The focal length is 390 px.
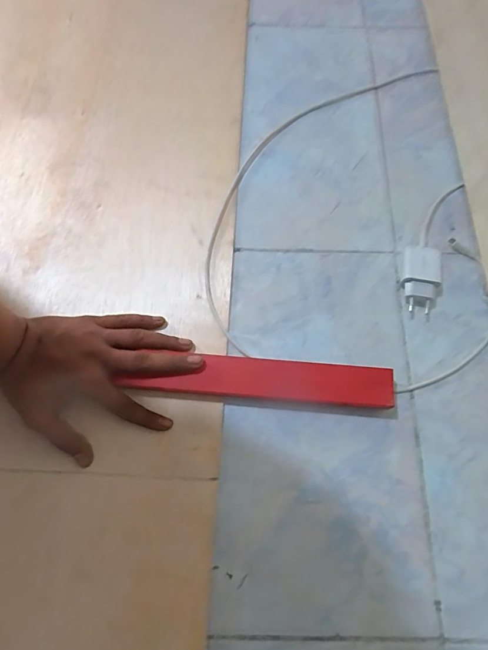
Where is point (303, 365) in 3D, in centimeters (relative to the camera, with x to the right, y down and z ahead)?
(6.2, 4.2, 40.8)

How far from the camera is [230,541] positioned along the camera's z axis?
0.376 m

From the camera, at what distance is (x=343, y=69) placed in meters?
0.557

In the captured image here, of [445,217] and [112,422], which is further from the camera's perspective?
[445,217]

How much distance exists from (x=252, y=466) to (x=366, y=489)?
115mm

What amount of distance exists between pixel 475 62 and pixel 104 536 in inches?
27.45

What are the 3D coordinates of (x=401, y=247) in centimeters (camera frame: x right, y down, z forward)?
(18.8, -9.2, 46.9)

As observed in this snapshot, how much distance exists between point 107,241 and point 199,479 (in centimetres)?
30.1

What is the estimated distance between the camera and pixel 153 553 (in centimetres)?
36.0

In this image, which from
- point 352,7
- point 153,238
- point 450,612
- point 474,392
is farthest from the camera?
point 352,7

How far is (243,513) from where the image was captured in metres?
0.384

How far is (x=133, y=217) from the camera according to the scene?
495mm

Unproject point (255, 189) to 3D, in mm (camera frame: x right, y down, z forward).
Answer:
(14, -171, 496)

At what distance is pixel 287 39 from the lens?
59.2 centimetres

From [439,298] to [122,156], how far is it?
442 mm

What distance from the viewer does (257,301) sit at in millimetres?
460

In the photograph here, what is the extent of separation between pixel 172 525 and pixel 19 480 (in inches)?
6.34

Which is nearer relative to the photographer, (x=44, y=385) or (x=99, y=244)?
(x=44, y=385)

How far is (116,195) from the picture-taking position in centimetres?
50.6

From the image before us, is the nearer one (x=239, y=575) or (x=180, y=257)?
(x=239, y=575)

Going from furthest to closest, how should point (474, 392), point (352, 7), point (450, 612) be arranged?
point (352, 7) → point (474, 392) → point (450, 612)

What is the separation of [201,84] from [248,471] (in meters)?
0.548

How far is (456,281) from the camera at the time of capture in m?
0.465
